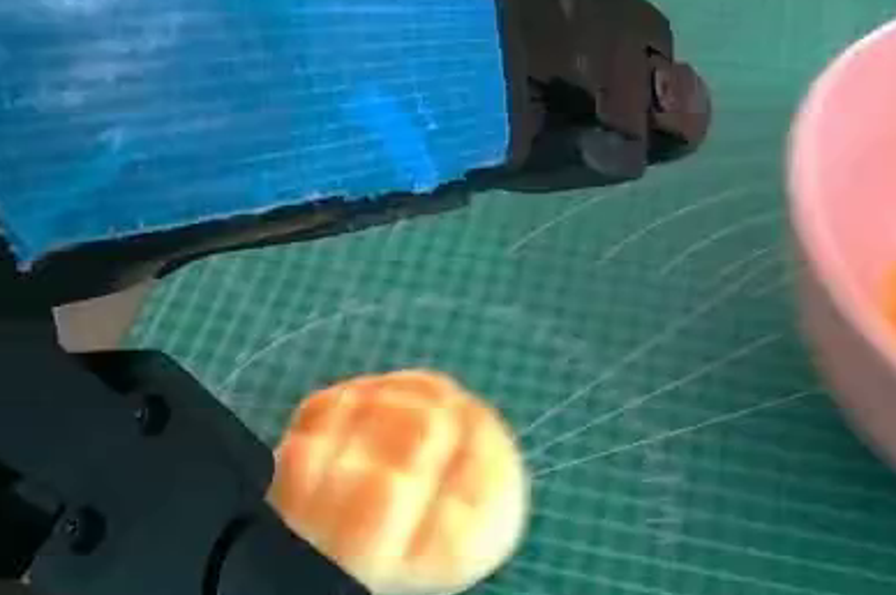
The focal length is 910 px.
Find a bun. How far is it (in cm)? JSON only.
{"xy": [402, 485], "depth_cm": 26.1}
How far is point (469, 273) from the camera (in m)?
0.357
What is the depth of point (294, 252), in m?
0.365
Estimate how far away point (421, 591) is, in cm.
26.4
